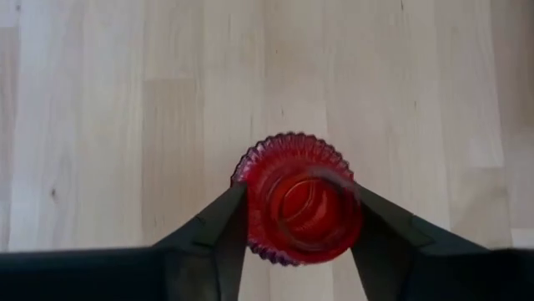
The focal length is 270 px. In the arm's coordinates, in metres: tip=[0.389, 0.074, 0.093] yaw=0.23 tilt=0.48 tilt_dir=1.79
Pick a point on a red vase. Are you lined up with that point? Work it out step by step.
Red vase: at (304, 211)
Going straight down, the gripper lands at: (294, 197)
Error right in the picture ≈ 0.001 m
Error up in the picture ≈ -0.003 m
Picture right, in the arm's axes = (cos(yaw), sin(yaw)) = (cos(0.23), sin(0.23)) = (0.974, 0.228)
Picture up, in the arm's axes = (-sin(yaw), cos(yaw)) = (-0.228, 0.974)
Move = error right × picture right + error up × picture up = 0.001 × (0.974, 0.228) + (-0.003) × (-0.228, 0.974) = (0.002, -0.003) m
Goal = tip + move = (0.389, 0.074) + (0.002, -0.003) = (0.391, 0.071) m
Distance to move = √(0.002² + (-0.003)²) = 0.004 m
Lined up (within 0.02 m)? 0.004 < 0.02, so yes
